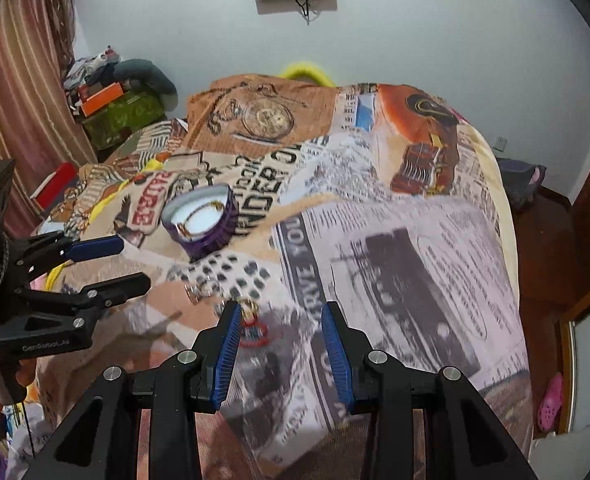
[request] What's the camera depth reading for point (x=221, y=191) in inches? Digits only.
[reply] 12.6
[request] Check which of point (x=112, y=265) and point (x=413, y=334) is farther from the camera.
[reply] point (x=112, y=265)
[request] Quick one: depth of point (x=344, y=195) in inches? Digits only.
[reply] 11.5
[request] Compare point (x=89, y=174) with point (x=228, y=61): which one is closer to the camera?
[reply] point (x=89, y=174)
